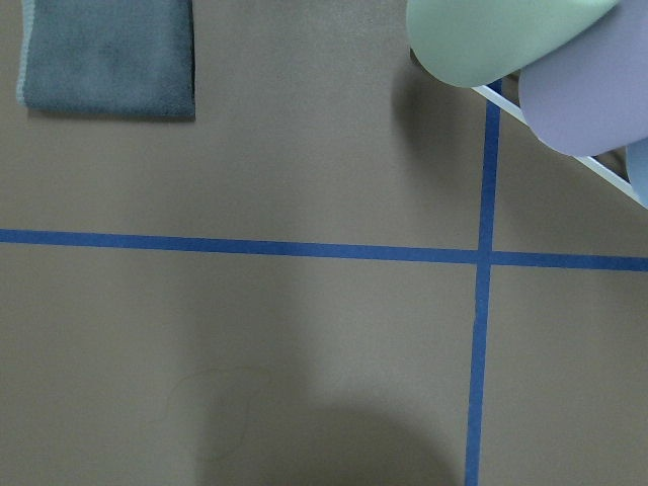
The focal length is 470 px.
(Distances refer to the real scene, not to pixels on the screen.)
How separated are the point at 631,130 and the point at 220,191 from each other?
0.254 m

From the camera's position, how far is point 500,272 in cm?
33.8

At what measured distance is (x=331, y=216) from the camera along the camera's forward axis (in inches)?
13.40

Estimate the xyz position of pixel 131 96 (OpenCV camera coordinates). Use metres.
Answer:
(-0.138, -0.103, 0.333)

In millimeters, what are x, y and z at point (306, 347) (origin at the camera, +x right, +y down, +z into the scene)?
(-14, 78, 344)

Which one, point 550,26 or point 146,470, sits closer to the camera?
point 550,26

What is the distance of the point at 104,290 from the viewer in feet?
1.141

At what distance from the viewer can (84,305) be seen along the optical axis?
1.144ft

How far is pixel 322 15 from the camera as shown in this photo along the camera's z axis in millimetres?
335

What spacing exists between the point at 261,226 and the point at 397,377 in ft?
0.487

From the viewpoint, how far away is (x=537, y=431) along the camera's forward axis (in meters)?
0.341

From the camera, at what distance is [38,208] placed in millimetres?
347

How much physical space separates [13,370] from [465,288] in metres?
0.343

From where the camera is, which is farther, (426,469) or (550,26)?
(426,469)

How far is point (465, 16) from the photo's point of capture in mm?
222

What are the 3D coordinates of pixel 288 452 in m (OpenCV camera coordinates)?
(-0.028, 0.156, 0.347)

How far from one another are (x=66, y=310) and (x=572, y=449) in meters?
0.387

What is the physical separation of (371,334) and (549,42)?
0.709ft

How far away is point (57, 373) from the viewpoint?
1.152ft

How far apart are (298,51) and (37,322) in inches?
10.97

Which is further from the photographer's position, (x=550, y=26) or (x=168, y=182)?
(x=168, y=182)
